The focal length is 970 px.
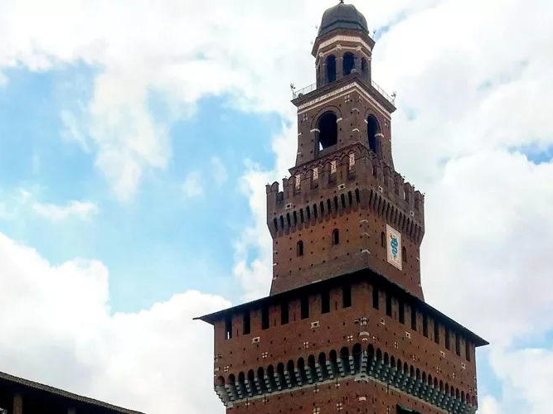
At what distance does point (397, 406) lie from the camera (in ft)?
152

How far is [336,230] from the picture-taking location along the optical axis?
166ft

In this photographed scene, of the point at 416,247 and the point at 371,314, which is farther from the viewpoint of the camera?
the point at 416,247

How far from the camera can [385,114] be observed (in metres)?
56.2

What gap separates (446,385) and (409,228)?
890cm

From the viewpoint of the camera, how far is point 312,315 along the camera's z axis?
46.9m

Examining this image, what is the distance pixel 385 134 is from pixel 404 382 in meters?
15.5

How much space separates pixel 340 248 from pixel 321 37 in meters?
13.7

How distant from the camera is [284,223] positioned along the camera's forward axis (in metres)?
52.9

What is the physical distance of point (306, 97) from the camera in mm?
55621

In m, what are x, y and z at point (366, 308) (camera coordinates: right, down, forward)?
(4.14, 4.70, 45.06)

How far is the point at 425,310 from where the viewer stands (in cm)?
4923

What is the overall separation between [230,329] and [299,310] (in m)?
4.46

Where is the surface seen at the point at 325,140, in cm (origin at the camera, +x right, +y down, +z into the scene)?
(279, -380, 5551)

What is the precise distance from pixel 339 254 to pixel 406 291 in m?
4.14

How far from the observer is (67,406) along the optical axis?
39298mm

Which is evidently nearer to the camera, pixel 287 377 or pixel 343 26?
pixel 287 377

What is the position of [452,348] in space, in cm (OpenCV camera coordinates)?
(924, 744, 5131)

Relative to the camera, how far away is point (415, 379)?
47312 mm

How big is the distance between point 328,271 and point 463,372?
371 inches

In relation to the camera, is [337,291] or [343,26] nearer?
[337,291]
